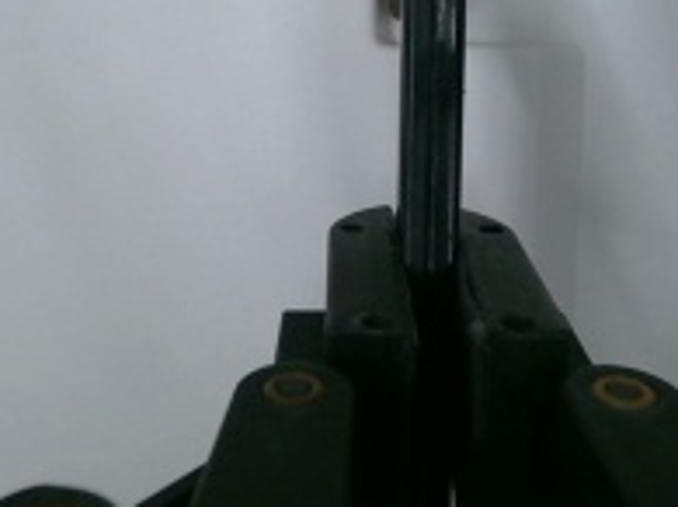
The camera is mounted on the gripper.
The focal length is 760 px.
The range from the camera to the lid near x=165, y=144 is 0.18 meters.
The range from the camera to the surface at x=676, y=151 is 0.17 meters.
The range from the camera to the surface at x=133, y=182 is 0.18 meters.
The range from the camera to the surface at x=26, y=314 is 0.19 meters.
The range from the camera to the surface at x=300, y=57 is 0.18 meters.
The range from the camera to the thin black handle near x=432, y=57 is 0.09 meters.
